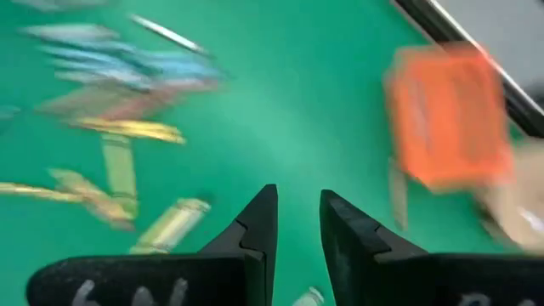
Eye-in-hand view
**Which is farther out, the spot at (416,48) or the spot at (66,235)? Tell me briefly.**
The spot at (416,48), it's more distant.

**What distance separates the spot at (66,235) from the spot at (305,82)? Tell me briefly.**
Close to 0.350 m.

**I'd like the distance from the camera to the spot at (129,148). Tell me briefly.**
That's 0.342 m.

**Please tell me the depth of the spot at (348,197) as seen from the camera. Tell me briefly.**
Roughly 0.366 m.

**In this picture, how far from the camera is the spot at (131,29)? Tell me briefly.**
Somewhere near 0.361 m.

**Which has more distance from the camera: the spot at (439,264) or the spot at (305,82)? Tell me briefly.**
It would be the spot at (305,82).

**Estimate the real-world distance between the spot at (348,197) and the spot at (439,264). Tell me briefly.**
About 0.337 m apart.

